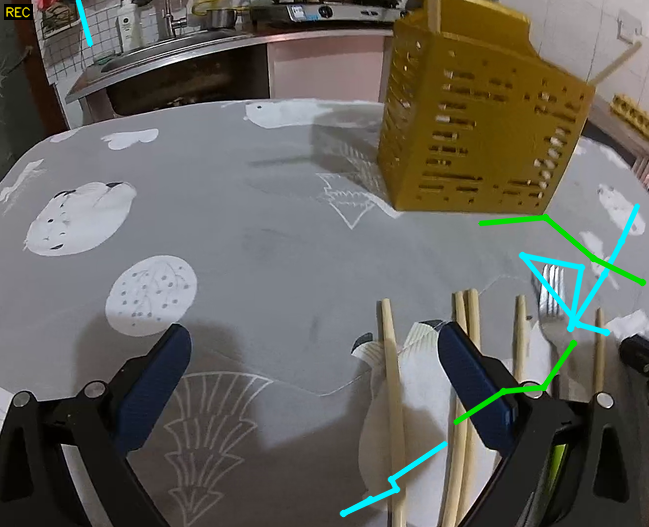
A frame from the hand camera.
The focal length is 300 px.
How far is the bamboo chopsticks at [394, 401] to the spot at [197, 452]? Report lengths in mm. 95 millimetres
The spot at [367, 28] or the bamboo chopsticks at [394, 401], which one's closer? The bamboo chopsticks at [394, 401]
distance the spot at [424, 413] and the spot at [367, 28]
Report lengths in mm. 1189 millimetres
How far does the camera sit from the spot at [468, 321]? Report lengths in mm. 159 millimetres
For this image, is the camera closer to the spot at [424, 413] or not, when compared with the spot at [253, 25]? Yep
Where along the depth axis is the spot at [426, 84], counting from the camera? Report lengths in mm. 144 millimetres
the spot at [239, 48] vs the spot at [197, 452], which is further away The spot at [239, 48]
